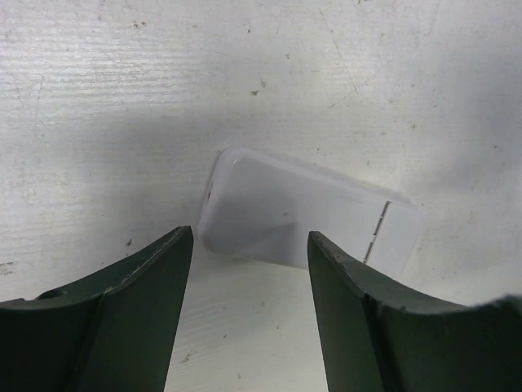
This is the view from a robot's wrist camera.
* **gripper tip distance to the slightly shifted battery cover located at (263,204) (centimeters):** 2.0
